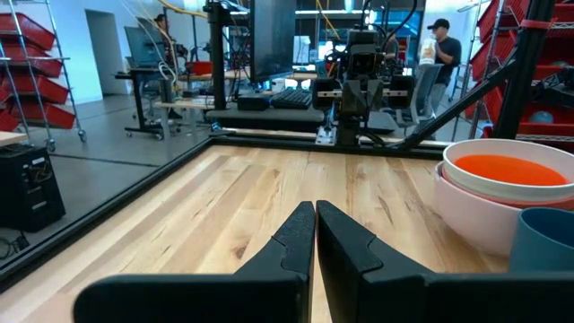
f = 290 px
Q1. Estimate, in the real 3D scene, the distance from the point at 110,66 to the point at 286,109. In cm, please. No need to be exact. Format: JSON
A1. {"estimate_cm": 589}

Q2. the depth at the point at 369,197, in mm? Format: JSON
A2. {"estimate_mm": 525}

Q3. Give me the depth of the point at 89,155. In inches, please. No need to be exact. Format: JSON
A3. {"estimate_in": 132}

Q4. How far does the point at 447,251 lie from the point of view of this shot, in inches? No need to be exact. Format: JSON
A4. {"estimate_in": 15}

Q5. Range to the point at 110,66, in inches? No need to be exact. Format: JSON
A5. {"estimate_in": 222}

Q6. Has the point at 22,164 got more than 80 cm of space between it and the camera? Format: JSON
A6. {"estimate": true}

